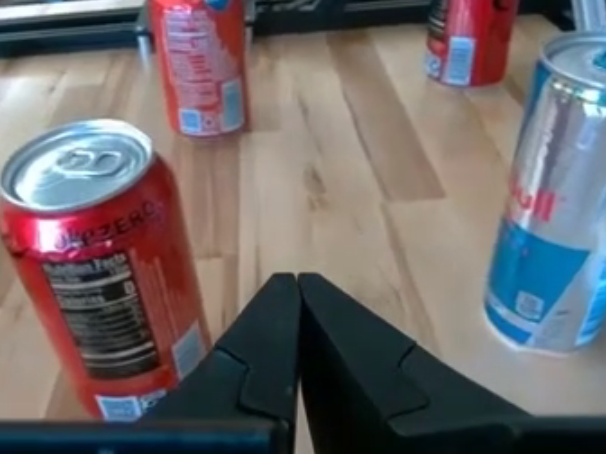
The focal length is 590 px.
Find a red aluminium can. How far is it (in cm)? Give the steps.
Position in the image: (195, 4)
Endpoints: (157, 49), (245, 45)
Apparent size = √((245 − 157)² + (49 − 45)²) = 88 px
True size ≈ 6.3 cm
Distance from the camera = focal length × true size ÷ apparent size = 590 × 6.3 ÷ 88 = 42.2 cm
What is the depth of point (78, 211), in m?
0.185
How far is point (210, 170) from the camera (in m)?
0.420
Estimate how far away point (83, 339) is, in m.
0.212
